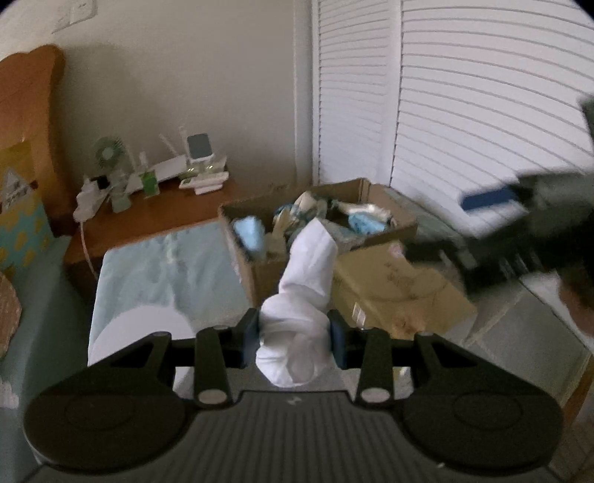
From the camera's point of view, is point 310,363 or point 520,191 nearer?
point 310,363

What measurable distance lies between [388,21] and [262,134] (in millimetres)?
599

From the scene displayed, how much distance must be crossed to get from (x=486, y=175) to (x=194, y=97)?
0.85m

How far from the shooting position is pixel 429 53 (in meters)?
0.36

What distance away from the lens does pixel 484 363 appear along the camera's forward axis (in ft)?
0.21

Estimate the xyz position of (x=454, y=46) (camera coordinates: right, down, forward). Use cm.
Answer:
(26.5, -33.5, 30.6)

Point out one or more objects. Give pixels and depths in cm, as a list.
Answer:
- cardboard box (260, 268): 26.5 cm
- round lid (137, 331): 19.5 cm
- cloth (167, 264): 37.1 cm
- fan (108, 156): 57.3 cm
- sealed carton (401, 294): 23.2 cm
- white sock (303, 297): 13.8 cm

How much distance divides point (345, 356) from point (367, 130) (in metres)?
0.69

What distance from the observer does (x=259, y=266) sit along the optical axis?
0.26 meters

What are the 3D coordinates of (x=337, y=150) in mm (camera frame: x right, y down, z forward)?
(141, -317, 844)

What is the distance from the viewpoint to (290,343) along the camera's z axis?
11.9 cm

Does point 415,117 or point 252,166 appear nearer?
point 415,117

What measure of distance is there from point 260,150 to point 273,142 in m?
0.06

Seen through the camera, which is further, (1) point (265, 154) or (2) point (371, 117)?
(1) point (265, 154)

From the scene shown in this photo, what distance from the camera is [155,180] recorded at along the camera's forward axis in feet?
2.23

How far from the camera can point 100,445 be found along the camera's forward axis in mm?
35

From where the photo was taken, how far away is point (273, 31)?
0.72 metres

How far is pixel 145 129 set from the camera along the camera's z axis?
752 mm
